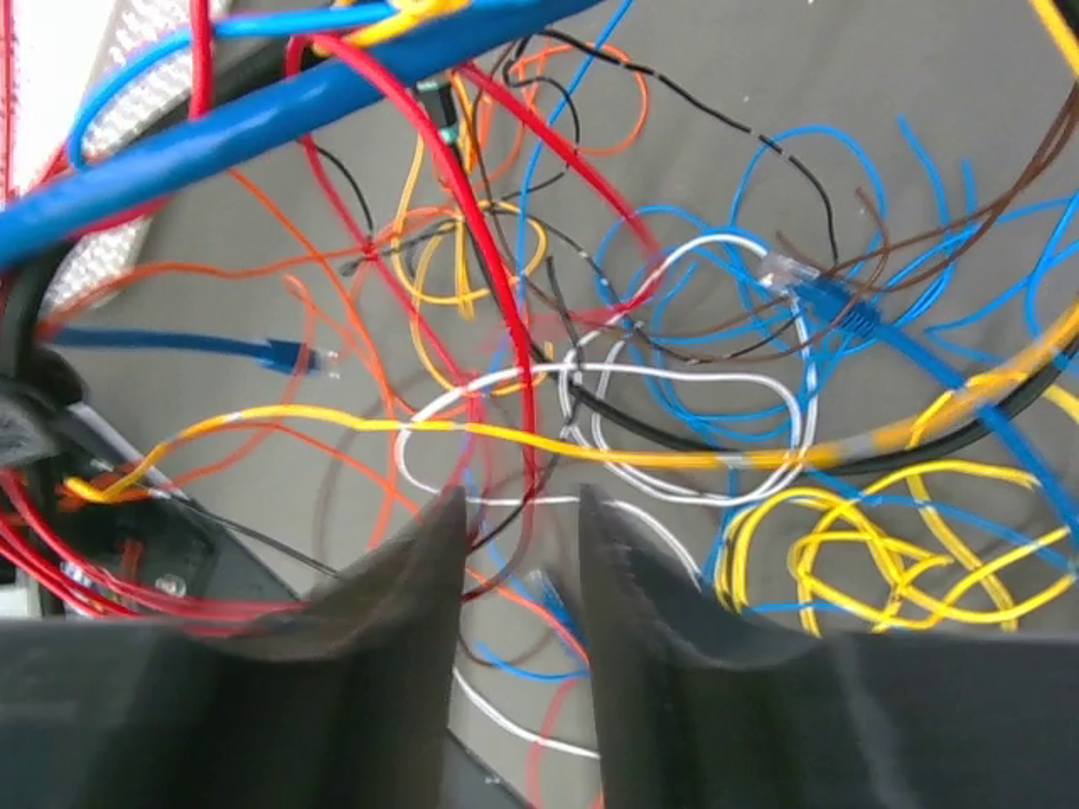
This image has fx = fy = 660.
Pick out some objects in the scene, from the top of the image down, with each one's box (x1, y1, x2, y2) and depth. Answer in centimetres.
1. blue ethernet cable: [772, 256, 1079, 551]; 28.0 cm
2. yellow cable: [715, 386, 1079, 632]; 26.2 cm
3. red wire: [526, 679, 580, 809]; 32.5 cm

